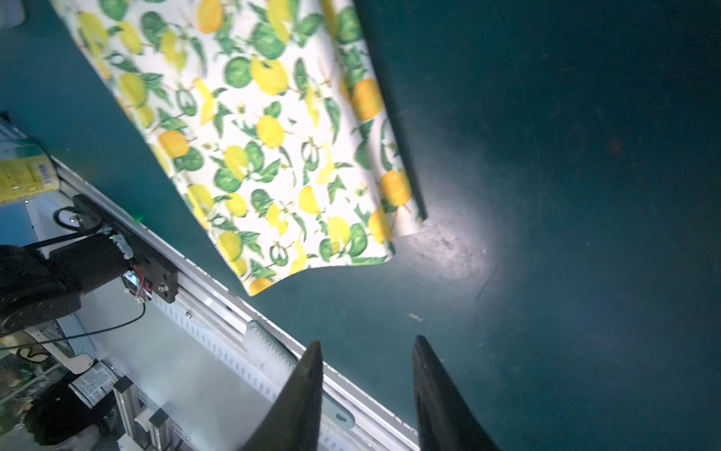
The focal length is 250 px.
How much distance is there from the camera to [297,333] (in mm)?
280

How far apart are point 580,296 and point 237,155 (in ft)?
0.81

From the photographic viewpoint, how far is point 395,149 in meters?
0.15

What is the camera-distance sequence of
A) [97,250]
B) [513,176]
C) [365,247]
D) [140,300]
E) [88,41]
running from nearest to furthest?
[513,176] < [365,247] < [88,41] < [97,250] < [140,300]

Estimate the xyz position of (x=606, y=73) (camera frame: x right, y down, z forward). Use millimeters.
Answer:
(113, -61, 115)

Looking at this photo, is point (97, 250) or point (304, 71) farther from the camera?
point (97, 250)

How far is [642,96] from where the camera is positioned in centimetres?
11.3

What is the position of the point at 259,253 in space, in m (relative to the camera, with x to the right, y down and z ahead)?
(-0.086, 0.029, 0.216)

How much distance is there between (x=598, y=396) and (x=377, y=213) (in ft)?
0.62

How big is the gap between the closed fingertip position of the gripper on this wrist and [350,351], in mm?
176

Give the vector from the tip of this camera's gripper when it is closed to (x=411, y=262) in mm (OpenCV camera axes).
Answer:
(38, -20, 94)

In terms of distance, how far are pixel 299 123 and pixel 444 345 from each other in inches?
7.57

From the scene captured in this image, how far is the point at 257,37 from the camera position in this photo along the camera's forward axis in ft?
0.50

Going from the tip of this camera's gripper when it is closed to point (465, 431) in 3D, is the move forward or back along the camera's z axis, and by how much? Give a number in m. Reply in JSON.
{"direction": "back", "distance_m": 0.034}

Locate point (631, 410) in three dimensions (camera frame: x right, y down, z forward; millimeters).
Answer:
(177, 117, 164)

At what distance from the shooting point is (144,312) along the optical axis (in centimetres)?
43.7

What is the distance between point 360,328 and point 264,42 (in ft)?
0.72

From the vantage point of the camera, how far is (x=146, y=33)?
181 mm

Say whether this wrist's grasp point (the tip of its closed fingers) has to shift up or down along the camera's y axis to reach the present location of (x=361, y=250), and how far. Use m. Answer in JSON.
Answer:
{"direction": "up", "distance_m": 0.030}

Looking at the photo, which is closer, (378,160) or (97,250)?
(378,160)

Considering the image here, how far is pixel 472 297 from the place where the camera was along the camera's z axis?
180 millimetres

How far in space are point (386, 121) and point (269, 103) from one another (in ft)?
0.26

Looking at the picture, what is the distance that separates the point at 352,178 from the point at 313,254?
0.07 meters

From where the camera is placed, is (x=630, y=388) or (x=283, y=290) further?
(x=283, y=290)

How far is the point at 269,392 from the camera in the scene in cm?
35.4

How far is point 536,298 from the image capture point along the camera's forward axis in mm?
163

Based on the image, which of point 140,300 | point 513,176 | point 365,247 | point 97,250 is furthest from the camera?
point 140,300
